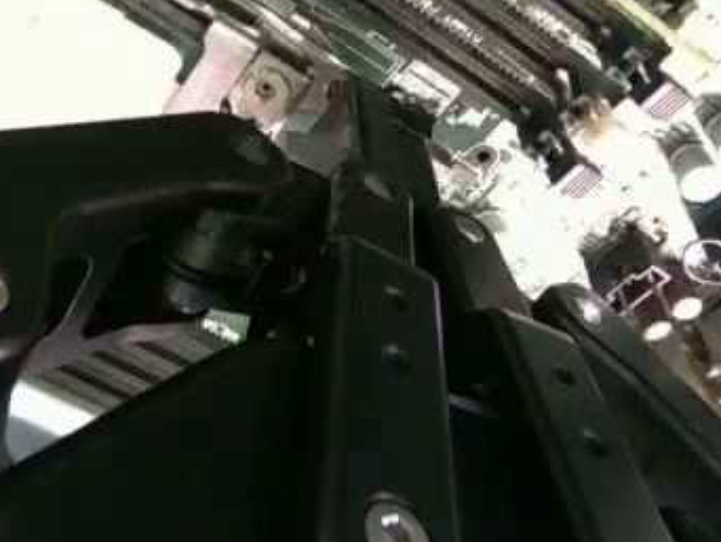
Question: Estimate the distance from the camera to point (x=161, y=317). I need it in inches. Digits only.
Answer: 4.3

Question: Could you estimate how far point (x=698, y=271) is from the camera? I need it in inches. Digits only.
Answer: 7.2

Question: Is point (x=690, y=129) further away from the camera than point (x=243, y=475)?
Answer: yes

Question: Out of point (x=374, y=245) and point (x=534, y=283), which one is the farther away?
Answer: point (x=534, y=283)

Question: What is the distance between point (x=698, y=271) and point (x=374, y=245), measured point to point? I need it in inches. Digits only.
Answer: 4.2

Question: From the viewpoint of this shot, is point (x=473, y=203) under 11 inches away?
Answer: yes

Question: If I drew a straight line from point (x=534, y=283) to point (x=161, y=317), how long would it be? I need it in inches. Digits only.
Answer: 4.2

Question: Between point (x=690, y=129) and point (x=473, y=203), what's the distance? I need it in inches. Digits only.
Answer: 1.8

